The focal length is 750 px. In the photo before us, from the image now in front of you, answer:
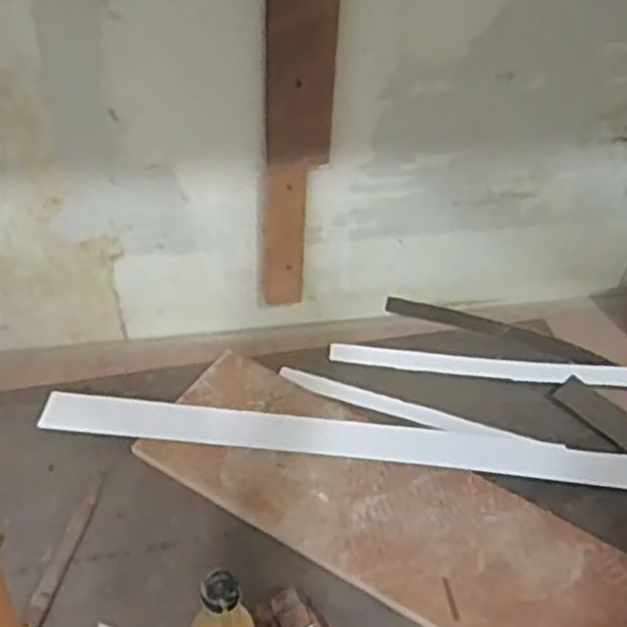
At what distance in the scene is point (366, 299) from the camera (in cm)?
109.5

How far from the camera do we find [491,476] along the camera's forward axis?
0.920 metres

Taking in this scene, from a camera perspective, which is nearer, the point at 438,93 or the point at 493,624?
the point at 493,624

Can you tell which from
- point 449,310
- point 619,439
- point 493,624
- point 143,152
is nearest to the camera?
point 493,624

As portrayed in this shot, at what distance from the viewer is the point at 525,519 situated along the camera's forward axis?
86.7cm

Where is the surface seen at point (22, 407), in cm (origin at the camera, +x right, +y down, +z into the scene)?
(-37.9, 12.5, 96.2)

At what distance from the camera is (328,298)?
1085mm

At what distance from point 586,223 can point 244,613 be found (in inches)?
28.27

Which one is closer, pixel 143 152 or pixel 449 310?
pixel 143 152

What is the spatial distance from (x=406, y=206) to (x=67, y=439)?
53.1 cm

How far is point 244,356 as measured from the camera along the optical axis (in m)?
1.034

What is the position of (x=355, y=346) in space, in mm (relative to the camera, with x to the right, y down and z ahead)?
(58, 50, 1064)

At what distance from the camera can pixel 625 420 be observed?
99.0 centimetres

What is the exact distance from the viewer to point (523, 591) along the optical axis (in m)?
0.805

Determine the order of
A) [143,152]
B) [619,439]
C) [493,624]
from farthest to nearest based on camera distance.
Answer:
1. [619,439]
2. [143,152]
3. [493,624]

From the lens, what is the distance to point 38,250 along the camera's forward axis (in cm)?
93.2

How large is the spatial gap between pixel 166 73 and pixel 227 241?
0.800 ft

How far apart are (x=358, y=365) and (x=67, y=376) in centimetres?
40.1

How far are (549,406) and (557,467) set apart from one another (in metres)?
0.113

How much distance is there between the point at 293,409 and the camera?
97.5 cm

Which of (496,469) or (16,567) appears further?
(496,469)

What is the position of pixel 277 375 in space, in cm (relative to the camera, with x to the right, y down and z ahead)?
(-4.9, 8.7, 100.5)

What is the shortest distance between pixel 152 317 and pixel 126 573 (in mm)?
370
